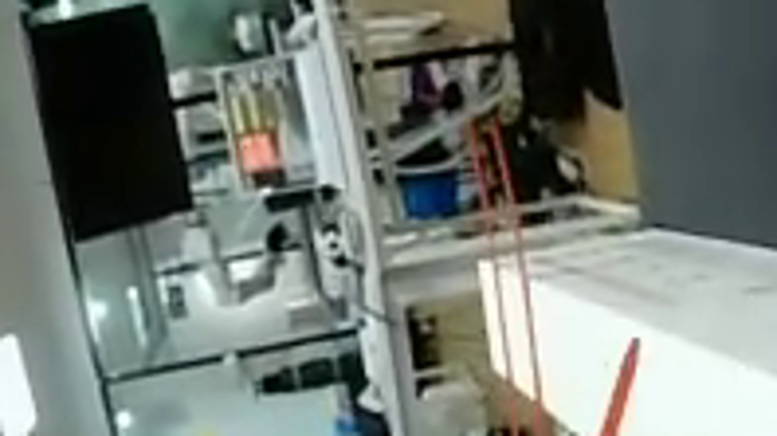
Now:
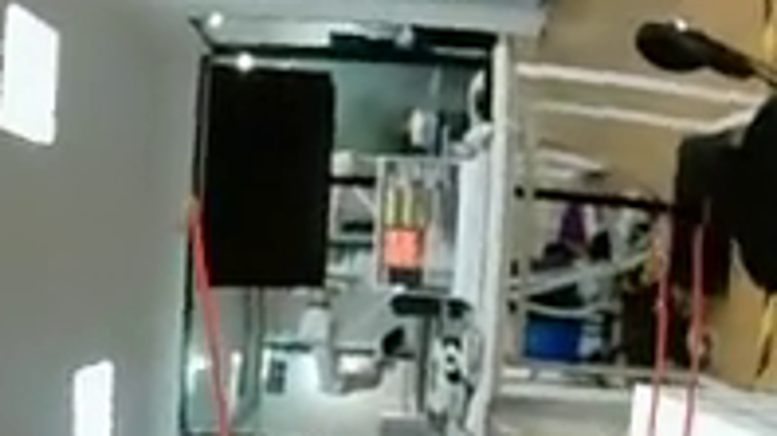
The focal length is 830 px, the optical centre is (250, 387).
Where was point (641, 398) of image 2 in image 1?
[486, 274]
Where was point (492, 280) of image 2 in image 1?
[352, 162]
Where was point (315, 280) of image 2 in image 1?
[184, 204]
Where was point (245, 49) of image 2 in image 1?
out of view
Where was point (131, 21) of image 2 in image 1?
out of view
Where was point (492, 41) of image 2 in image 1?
out of view
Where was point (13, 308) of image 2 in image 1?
out of view
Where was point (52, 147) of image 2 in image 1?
out of view
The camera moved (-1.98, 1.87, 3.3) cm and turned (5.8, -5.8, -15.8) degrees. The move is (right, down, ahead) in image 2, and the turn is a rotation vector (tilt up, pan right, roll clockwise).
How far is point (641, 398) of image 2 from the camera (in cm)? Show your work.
Same point in image 1: (486, 274)
Lens distortion: too large to triangulate
Estimated depth ≈ 37.2 cm
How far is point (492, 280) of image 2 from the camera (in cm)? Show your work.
Same point in image 1: (352, 162)
Lens distortion: too large to triangulate
Estimated depth ≈ 172.0 cm
